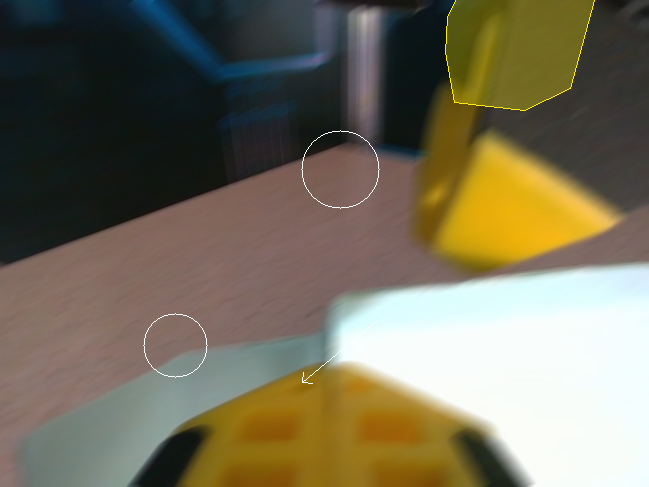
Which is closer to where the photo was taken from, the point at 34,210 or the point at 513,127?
The point at 513,127
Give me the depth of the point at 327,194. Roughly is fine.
Approx. 52 cm
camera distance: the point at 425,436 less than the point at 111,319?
Yes
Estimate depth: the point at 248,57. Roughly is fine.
Approx. 53 cm
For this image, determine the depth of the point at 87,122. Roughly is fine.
Approx. 40 cm
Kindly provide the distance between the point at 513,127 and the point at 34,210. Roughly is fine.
Approx. 45 cm
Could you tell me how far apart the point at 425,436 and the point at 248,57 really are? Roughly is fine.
Approx. 56 cm
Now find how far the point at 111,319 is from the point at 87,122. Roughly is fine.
Approx. 22 cm
